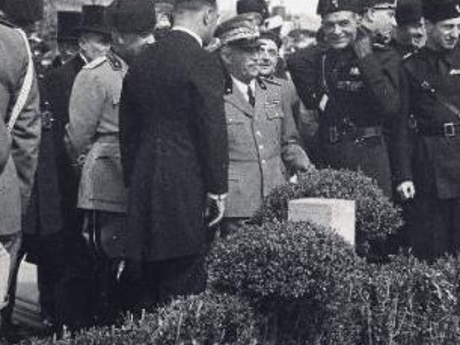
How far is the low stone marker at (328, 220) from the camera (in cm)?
569.5
